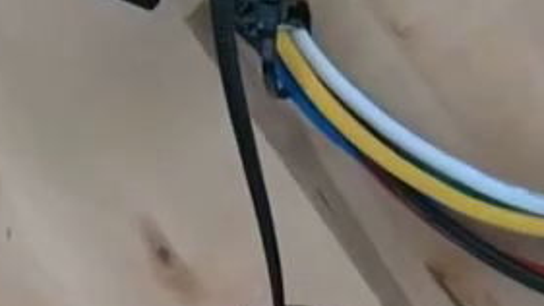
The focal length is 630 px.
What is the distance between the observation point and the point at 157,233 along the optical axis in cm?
20.1

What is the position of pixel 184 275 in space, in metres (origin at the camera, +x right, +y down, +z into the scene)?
(-0.028, 0.040, 0.198)

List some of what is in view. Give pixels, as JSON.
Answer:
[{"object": "ziptie", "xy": [254, 161]}, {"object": "cables", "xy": [510, 202]}]

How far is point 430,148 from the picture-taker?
160 mm

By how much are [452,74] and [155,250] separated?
0.104m

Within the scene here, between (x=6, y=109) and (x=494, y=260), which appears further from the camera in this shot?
(x=6, y=109)

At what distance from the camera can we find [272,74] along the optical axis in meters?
0.173

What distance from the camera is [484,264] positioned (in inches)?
6.63

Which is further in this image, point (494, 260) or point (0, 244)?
point (0, 244)

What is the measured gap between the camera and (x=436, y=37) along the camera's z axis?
0.567ft

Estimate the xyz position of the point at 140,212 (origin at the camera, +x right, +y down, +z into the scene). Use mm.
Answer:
(-44, 19, 203)

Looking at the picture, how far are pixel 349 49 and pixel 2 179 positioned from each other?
132 mm

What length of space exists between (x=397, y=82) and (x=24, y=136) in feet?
0.425

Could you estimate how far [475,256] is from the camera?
16.8 cm

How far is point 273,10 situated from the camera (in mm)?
167

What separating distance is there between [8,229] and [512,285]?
16.9 cm

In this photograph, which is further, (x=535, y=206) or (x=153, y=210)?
(x=153, y=210)

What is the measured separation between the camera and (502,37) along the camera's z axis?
16.8 centimetres
